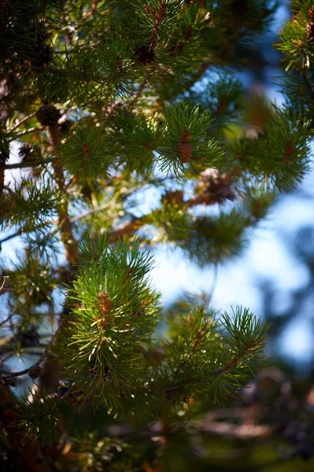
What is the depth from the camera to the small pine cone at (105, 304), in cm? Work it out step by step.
Edge pixels: (102, 291), (107, 314)
Actual size parallel to the image plane ≈ 2.8 cm
Apparent size = sqrt((107 - 102)^2 + (314 - 291)^2) = 24 px
Focal length ≈ 1240 px
Depth = focal length * actual size / apparent size = 1240 * 2.8 / 24 = 144.7 cm
